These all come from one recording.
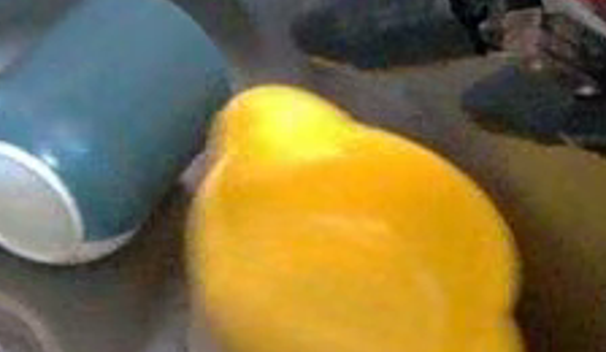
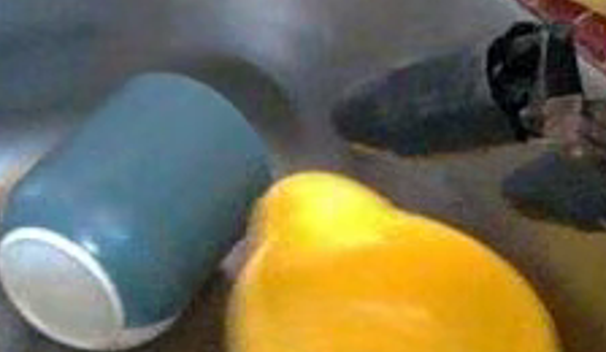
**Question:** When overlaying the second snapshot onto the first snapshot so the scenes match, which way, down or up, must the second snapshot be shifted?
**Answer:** Up.

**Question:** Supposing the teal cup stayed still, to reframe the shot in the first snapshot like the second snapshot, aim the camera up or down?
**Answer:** Up.

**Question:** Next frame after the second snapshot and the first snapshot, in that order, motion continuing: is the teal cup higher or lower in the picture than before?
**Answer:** Higher.

